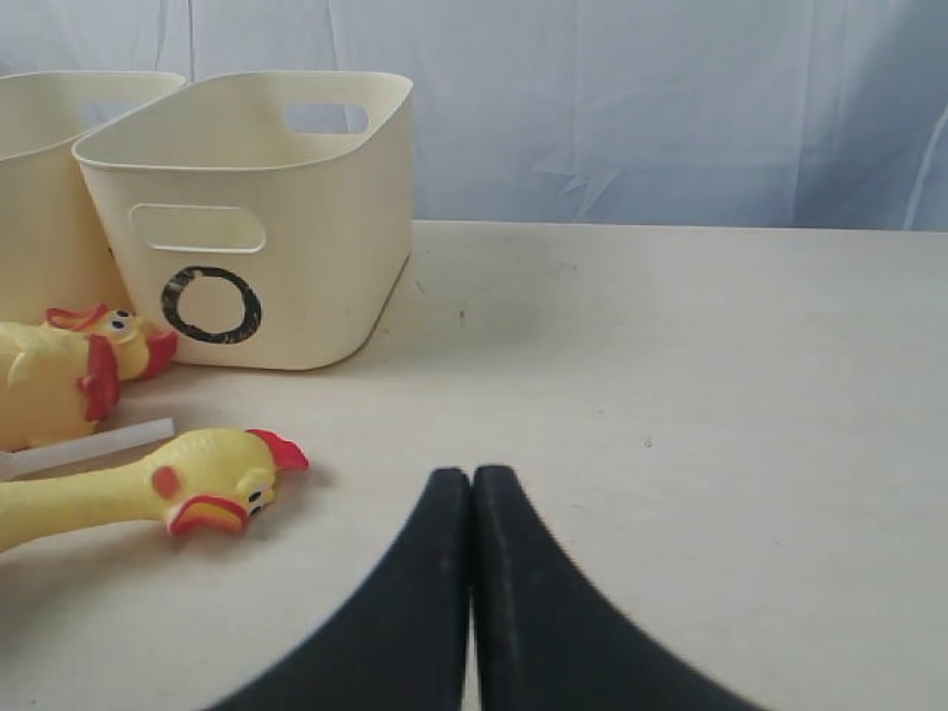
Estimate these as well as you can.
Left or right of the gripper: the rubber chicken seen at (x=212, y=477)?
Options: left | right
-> left
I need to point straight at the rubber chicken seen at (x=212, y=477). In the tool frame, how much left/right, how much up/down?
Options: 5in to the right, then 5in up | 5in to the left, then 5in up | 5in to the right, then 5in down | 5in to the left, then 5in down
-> 5in to the left, then 5in down
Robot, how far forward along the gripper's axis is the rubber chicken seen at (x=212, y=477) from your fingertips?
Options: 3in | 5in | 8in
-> 8in
